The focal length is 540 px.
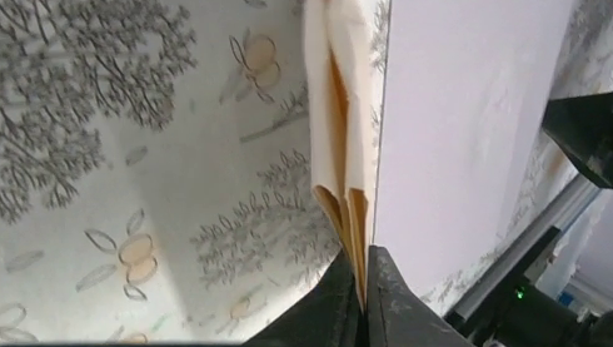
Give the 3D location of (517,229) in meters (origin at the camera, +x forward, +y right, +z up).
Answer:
(0.430, 0.176, -0.047)

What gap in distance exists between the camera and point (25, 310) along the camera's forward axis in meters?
0.132

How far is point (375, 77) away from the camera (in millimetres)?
187

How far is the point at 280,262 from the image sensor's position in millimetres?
199

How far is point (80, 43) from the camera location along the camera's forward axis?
4.41 inches

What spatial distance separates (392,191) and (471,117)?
0.060 metres

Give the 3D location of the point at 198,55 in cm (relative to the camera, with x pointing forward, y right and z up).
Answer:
(13.2, -2.5, 2.8)

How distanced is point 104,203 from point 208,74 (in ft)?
0.130

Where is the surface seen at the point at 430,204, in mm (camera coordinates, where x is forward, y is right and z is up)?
(274, 65, -16)

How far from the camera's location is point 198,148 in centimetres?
14.6

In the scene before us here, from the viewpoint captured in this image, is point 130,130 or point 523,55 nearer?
point 130,130

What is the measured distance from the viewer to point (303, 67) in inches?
6.28

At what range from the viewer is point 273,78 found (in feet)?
0.501

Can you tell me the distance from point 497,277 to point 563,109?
0.596 feet

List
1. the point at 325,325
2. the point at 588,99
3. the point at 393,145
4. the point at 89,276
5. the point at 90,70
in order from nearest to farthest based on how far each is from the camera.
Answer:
the point at 325,325, the point at 90,70, the point at 89,276, the point at 393,145, the point at 588,99

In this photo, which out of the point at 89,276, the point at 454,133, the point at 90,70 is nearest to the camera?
the point at 90,70

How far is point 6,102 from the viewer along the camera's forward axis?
108 mm

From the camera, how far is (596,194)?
0.613 meters

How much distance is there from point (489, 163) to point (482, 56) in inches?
3.51

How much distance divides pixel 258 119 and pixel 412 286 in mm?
191

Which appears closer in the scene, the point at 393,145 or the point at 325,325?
the point at 325,325

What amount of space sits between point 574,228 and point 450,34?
486mm

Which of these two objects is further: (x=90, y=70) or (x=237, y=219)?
(x=237, y=219)
